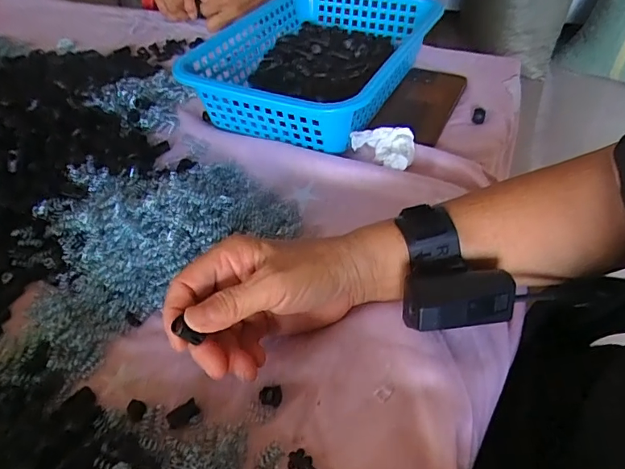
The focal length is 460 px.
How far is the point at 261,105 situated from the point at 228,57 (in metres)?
0.138

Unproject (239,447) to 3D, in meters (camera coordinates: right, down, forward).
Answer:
(-0.044, 0.127, 0.278)

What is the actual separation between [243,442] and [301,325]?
0.274 ft

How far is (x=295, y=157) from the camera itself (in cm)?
46.4

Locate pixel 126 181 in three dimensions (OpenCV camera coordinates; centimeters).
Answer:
(-17.9, -5.1, 43.5)

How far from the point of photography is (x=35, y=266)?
37.8cm

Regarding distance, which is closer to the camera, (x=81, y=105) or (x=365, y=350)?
(x=365, y=350)

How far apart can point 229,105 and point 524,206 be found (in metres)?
0.303

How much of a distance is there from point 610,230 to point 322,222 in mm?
220

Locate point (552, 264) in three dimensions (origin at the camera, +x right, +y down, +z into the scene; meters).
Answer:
(0.168, 0.021, 0.321)

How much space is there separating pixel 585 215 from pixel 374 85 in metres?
0.213

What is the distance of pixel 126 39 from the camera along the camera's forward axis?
0.729 m

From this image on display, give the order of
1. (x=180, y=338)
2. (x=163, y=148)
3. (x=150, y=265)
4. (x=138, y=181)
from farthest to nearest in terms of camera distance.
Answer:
(x=163, y=148)
(x=138, y=181)
(x=150, y=265)
(x=180, y=338)

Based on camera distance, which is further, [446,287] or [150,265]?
[150,265]

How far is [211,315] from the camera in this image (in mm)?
270

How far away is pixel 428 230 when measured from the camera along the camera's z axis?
314 millimetres

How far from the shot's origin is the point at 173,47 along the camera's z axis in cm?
67.9

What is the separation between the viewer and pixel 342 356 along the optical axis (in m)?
0.316

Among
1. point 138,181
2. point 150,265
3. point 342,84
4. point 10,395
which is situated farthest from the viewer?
point 342,84

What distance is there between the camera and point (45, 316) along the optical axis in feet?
1.132

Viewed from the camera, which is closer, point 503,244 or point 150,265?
point 503,244

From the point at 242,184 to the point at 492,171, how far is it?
24.6 cm

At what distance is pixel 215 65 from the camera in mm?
520
